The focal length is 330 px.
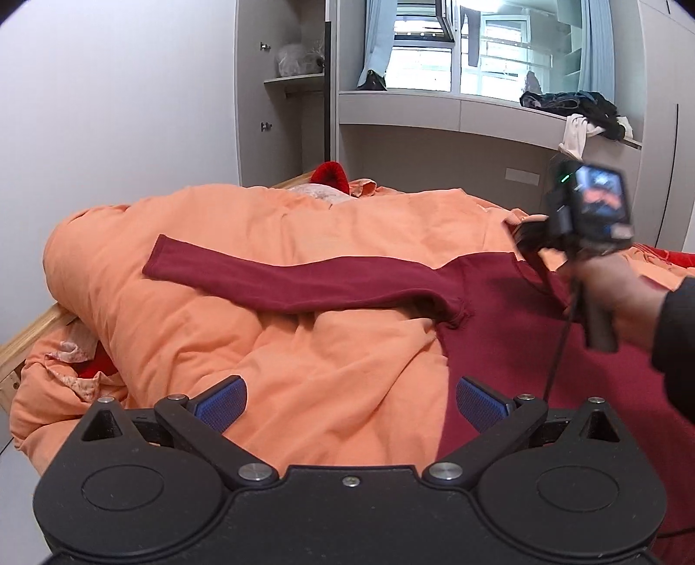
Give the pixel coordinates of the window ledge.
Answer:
(434,104)

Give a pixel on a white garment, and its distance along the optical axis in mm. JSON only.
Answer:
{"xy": [576, 134], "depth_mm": 1286}

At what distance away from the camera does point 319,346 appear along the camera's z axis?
34.9 cm

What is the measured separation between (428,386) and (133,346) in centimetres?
31.8

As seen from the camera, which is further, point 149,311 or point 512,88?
point 512,88

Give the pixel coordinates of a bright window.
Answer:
[490, 48]

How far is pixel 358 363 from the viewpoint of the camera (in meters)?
0.286

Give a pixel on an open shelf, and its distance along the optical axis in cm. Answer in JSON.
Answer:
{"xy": [295, 80], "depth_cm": 174.5}

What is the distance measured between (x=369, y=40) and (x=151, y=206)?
6.991 feet

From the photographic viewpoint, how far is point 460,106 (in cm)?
151.5

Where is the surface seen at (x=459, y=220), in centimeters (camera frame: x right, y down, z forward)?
(24.5, -18.6, 70.1)

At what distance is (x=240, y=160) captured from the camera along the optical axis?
180.7cm

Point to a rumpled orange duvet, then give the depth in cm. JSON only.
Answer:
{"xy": [269, 348], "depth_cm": 35.7}

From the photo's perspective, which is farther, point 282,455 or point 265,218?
point 265,218

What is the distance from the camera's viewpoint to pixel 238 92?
5.196 ft

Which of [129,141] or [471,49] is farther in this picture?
[471,49]

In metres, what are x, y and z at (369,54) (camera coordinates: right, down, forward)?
(0.117, -1.716, 1.770)

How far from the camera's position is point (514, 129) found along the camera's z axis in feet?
4.840

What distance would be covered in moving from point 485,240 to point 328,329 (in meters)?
0.431

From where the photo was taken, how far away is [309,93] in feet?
6.963

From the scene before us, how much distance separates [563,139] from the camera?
137.9 centimetres

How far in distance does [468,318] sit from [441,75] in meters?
2.575
